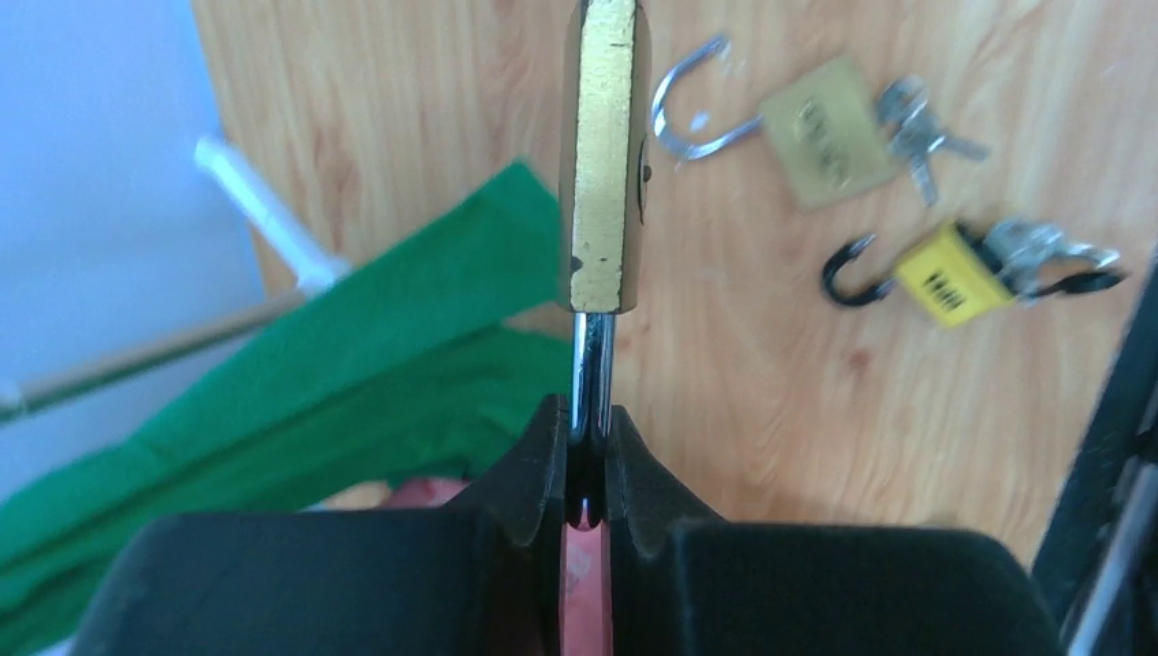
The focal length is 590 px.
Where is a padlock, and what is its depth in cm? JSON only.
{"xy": [967, 274], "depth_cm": 28.4}
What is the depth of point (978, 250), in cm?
28.4
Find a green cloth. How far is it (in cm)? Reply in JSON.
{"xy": [262, 422], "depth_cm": 18.2}
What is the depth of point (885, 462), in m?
0.371
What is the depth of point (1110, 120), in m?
0.260
